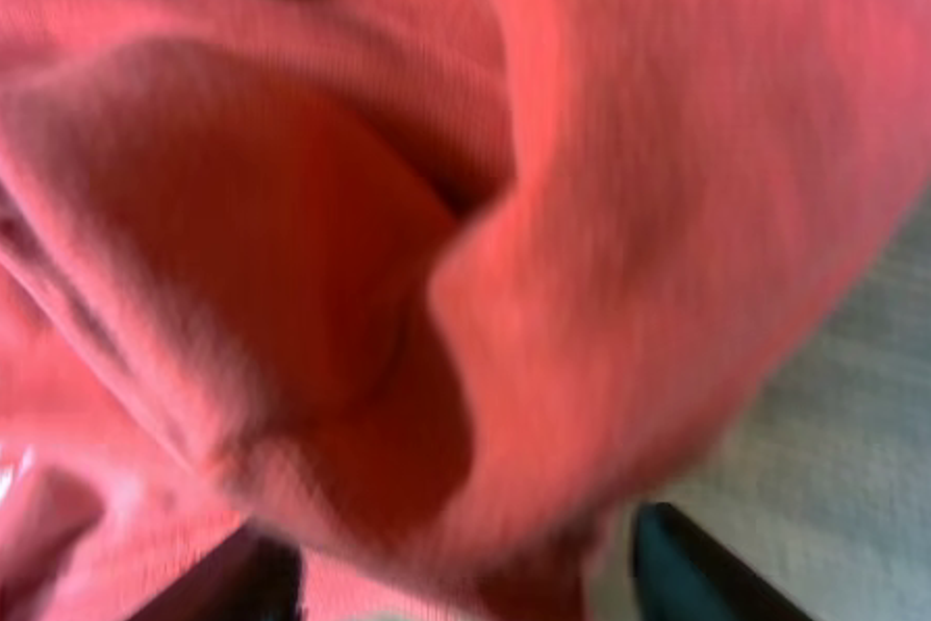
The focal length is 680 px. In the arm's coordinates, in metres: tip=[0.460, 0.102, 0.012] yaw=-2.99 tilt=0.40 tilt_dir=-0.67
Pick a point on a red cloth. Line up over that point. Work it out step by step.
Red cloth: pixel (357, 211)
Spot straight below the gripper: (481, 531)
Error right in the image ≈ -0.023 m
Error up in the image ≈ 0.044 m
Image right, in the arm's axes = (cos(yaw), sin(yaw)) = (cos(-2.99), sin(-2.99)) = (-0.989, -0.151)
Image up, in the arm's axes = (-sin(yaw), cos(yaw)) = (0.151, -0.989)
Move = error right · image right + error up · image up = -0.023 · (-0.989, -0.151) + 0.044 · (0.151, -0.989) = (0.029, -0.040) m
Target = tip + move = (0.460, 0.102) + (0.029, -0.040) = (0.489, 0.062) m
Distance to move = √(0.029² + (-0.040)²) = 0.049 m
Lined up to begin with (within 0.02 m)? 0.049 ≥ 0.02, so no
